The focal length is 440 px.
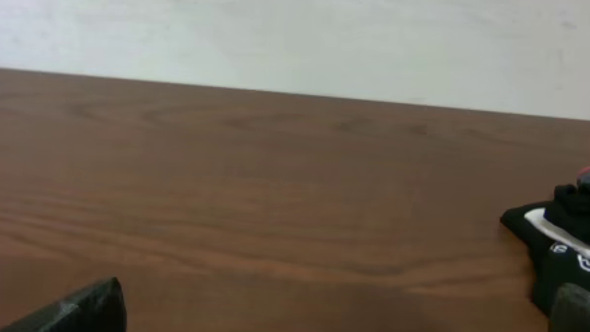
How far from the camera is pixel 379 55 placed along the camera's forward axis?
0.58 metres

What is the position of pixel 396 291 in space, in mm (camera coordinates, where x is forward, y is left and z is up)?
(319, -76, -93)

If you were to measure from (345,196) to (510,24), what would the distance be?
0.33 meters

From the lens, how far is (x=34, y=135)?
0.50 m

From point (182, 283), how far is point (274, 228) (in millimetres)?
89

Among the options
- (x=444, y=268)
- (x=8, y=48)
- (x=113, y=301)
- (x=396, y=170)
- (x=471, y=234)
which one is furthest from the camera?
(x=8, y=48)

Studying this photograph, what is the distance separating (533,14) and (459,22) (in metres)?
0.09

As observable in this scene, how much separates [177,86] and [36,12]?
0.674 ft

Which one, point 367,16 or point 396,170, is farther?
point 367,16

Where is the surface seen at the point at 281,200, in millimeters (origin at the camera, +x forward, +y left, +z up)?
(412, 11, -32)

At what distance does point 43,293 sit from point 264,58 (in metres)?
0.40

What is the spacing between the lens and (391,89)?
0.60m

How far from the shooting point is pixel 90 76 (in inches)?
25.41

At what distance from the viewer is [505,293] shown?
31.7 centimetres

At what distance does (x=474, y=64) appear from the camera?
568mm

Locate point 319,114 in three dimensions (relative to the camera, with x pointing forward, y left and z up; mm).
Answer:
(572, -33, 68)

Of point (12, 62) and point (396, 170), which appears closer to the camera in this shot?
point (396, 170)

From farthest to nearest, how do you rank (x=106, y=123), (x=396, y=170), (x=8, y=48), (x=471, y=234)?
1. (x=8, y=48)
2. (x=106, y=123)
3. (x=396, y=170)
4. (x=471, y=234)

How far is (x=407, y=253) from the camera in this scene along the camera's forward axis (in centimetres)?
35.3

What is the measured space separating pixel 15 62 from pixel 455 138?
2.052ft

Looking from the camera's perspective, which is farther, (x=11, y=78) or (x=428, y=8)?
(x=11, y=78)

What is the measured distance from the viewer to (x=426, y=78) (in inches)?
23.14

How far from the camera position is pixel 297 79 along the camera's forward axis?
615mm
